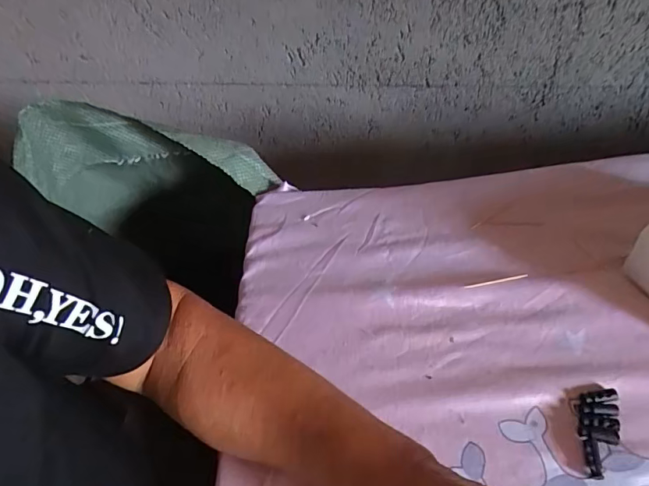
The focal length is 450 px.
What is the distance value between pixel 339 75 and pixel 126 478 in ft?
2.06

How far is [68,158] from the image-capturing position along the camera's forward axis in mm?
493

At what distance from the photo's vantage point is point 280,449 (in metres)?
0.28

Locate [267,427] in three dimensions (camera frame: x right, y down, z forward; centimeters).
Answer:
(-3.6, 11.9, 28.6)

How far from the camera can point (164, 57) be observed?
732mm

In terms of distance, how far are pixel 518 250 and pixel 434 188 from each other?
11.5 centimetres

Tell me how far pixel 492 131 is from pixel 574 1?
22.4 cm

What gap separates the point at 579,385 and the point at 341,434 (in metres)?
0.20

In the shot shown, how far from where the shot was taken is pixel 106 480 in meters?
0.37

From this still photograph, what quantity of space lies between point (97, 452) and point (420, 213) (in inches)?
14.46

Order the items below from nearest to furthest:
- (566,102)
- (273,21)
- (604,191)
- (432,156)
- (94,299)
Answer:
(94,299) → (604,191) → (273,21) → (566,102) → (432,156)

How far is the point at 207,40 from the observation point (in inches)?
27.85

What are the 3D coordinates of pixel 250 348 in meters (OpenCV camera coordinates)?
(-0.052, 0.075, 0.316)

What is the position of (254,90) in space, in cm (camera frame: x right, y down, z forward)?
(-11.9, -26.0, 75.8)

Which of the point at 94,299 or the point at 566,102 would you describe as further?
the point at 566,102

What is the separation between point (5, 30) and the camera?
28.51 inches

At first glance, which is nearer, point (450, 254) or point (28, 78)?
point (450, 254)

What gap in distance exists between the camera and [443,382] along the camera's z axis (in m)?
0.35

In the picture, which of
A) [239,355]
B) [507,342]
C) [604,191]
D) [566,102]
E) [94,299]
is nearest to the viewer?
[94,299]

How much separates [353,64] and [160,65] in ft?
1.05

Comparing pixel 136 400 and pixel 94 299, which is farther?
pixel 136 400

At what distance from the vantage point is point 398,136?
0.81 meters

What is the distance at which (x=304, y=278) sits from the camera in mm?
427
